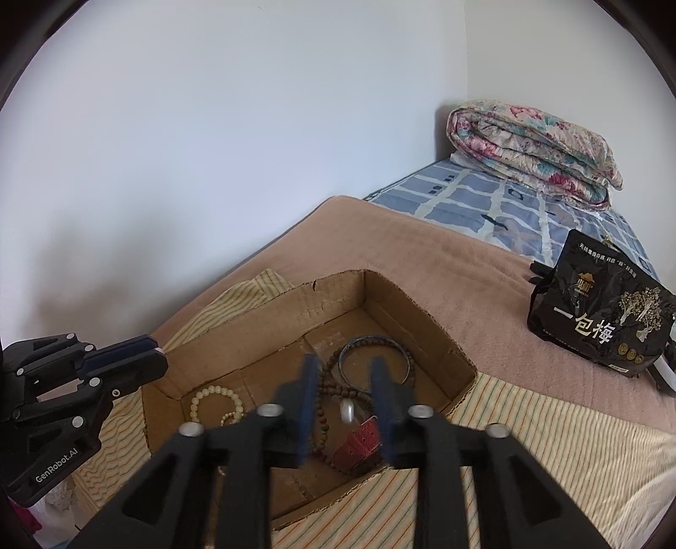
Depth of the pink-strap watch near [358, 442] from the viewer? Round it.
15 centimeters, roughly.
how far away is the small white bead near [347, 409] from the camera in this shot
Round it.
Close to 22 centimeters.
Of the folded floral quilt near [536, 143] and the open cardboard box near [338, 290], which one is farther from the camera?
The folded floral quilt sits farther back.
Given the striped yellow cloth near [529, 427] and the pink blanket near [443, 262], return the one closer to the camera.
Looks like the striped yellow cloth.
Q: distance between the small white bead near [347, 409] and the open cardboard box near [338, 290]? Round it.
I'd say 12 centimeters.
